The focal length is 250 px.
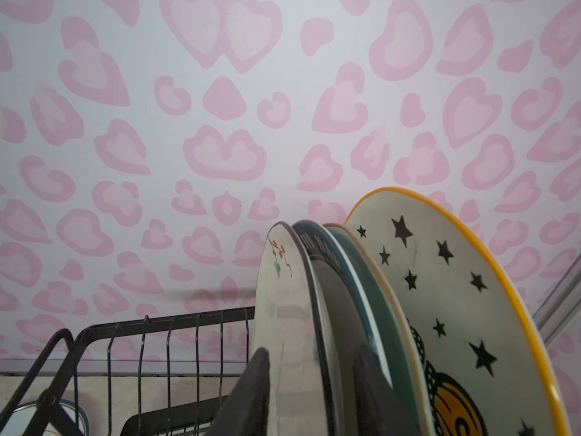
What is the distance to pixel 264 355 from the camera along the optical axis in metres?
0.087

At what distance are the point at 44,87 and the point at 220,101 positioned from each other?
0.187m

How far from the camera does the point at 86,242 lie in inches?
14.85

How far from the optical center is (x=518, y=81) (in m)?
0.276

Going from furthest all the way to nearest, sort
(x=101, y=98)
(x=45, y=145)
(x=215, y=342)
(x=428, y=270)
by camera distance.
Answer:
1. (x=215, y=342)
2. (x=45, y=145)
3. (x=101, y=98)
4. (x=428, y=270)

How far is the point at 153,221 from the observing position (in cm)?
36.4

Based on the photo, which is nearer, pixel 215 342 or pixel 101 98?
pixel 101 98

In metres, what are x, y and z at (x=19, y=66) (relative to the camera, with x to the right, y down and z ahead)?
(-0.283, -0.149, 0.284)

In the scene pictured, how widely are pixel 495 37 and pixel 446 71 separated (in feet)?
0.188

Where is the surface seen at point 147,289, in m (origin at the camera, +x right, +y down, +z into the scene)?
(-0.228, 0.108, 0.416)

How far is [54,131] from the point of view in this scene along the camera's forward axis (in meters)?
0.312

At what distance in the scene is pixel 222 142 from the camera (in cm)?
31.7

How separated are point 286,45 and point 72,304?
0.490m

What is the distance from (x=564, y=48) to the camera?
0.853ft

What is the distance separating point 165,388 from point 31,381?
12.20 inches

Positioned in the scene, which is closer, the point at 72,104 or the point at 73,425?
the point at 73,425

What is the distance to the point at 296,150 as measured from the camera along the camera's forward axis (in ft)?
1.049
